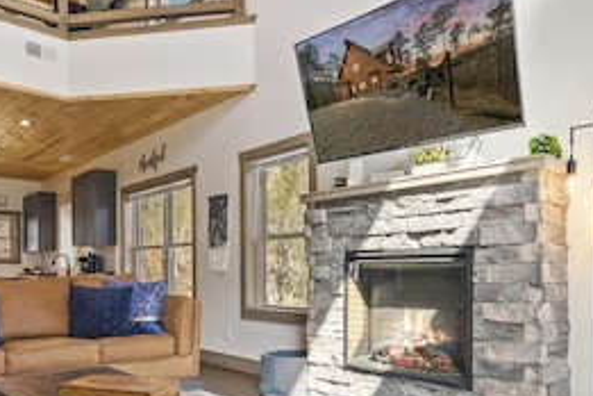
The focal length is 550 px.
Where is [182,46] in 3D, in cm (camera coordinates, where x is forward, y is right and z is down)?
(500, -102, -127)

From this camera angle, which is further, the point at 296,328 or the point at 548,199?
the point at 296,328

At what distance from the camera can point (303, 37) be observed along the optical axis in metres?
4.65

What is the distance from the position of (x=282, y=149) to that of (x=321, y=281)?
132 centimetres

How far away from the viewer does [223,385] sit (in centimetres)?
433

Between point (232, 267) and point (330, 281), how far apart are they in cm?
167

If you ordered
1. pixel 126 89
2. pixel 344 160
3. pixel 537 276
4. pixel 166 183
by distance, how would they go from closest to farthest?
pixel 537 276 → pixel 344 160 → pixel 126 89 → pixel 166 183

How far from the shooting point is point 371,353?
12.0ft

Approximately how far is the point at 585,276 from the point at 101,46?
13.8ft

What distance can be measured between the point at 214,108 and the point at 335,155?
203 centimetres

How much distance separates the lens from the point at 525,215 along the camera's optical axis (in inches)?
111

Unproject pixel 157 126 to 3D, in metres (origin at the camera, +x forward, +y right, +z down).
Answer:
(6.21, -1.57, -0.74)

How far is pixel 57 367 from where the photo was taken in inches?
136

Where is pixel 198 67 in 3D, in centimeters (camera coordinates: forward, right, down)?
(496, -87, -109)

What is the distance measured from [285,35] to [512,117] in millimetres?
2430

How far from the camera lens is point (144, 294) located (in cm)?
416

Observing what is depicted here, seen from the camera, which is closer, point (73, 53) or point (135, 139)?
point (73, 53)

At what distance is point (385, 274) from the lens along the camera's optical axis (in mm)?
3665

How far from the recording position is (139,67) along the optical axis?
16.1ft

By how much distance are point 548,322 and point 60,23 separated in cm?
448

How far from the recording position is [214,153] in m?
5.54

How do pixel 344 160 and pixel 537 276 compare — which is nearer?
pixel 537 276

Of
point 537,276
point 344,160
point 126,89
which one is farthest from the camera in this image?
point 126,89
